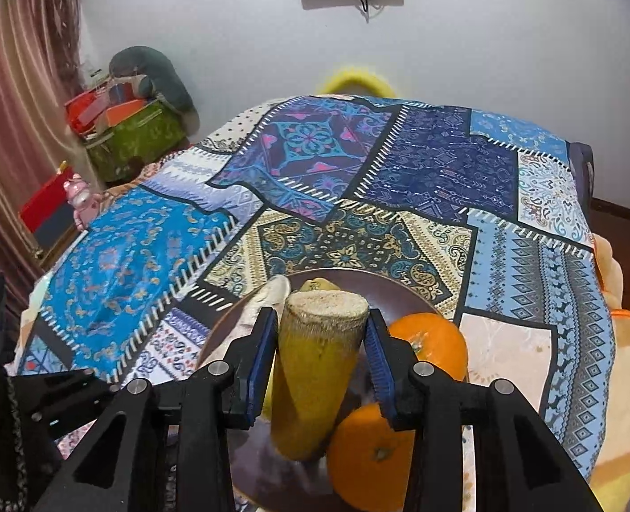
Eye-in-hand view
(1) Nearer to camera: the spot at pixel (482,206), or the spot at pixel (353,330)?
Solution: The spot at pixel (353,330)
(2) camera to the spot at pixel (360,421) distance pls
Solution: 121 mm
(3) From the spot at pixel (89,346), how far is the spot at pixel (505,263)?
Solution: 438 mm
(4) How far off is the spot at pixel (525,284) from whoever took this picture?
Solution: 209 mm
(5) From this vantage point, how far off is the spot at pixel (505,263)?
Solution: 234 mm
